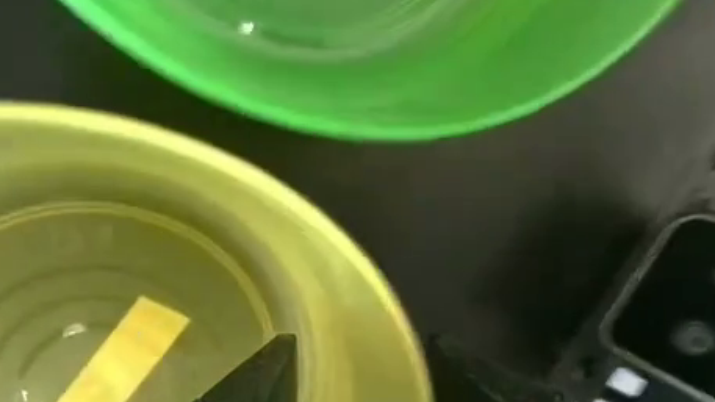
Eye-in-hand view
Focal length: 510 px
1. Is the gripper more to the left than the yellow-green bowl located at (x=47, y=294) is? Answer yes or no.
No.
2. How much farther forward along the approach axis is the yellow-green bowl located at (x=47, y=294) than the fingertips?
0.8 centimeters.
